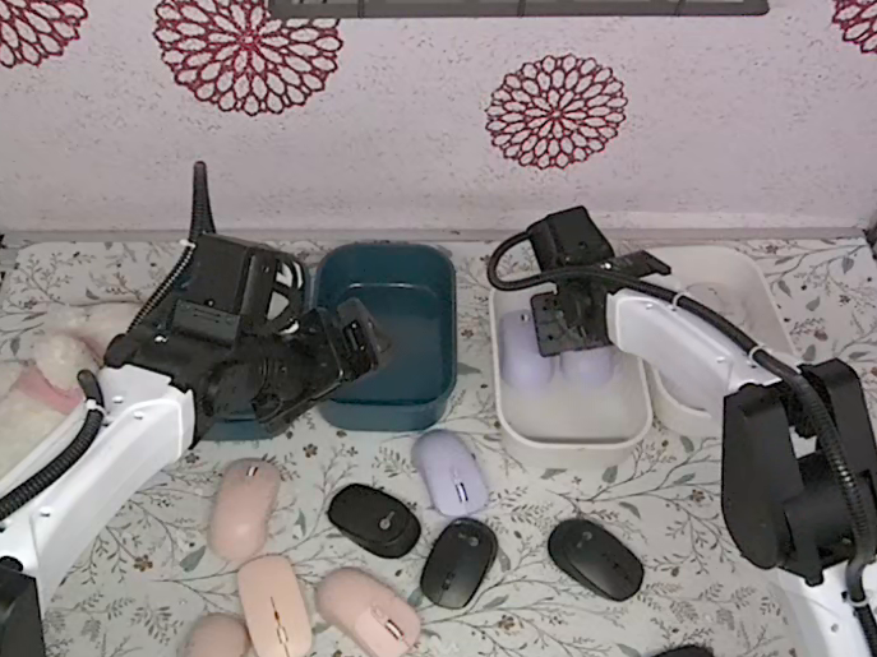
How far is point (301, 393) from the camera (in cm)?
78.8
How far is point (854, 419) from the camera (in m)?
0.637
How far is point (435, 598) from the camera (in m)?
0.916
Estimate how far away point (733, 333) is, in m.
0.690
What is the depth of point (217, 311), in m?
0.678
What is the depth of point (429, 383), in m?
1.054
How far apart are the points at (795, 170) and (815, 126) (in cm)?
7.4
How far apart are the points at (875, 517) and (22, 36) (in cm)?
95.7
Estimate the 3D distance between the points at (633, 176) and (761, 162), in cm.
15.9
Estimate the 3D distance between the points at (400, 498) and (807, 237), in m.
0.666
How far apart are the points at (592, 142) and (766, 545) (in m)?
0.662
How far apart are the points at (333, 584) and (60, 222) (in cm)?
62.9
